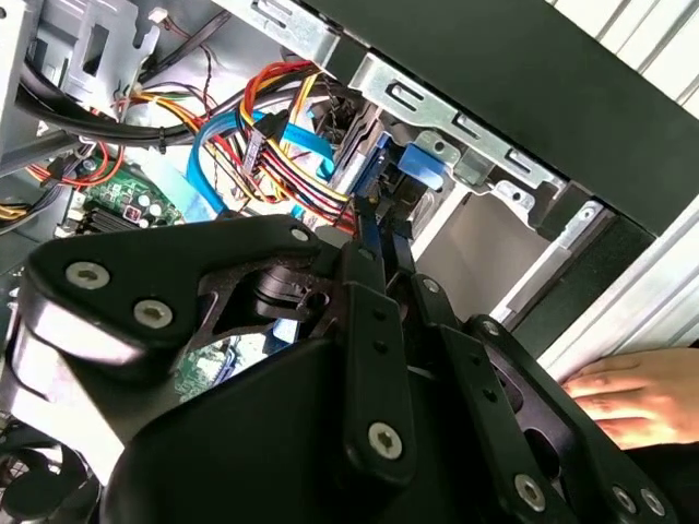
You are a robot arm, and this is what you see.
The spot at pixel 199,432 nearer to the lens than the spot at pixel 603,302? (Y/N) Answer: Y
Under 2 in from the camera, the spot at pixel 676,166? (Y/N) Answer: N
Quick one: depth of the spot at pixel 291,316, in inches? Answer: 4.4 in
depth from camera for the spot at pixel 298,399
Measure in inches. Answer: 2.9 in
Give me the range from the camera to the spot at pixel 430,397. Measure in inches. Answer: 3.4 in
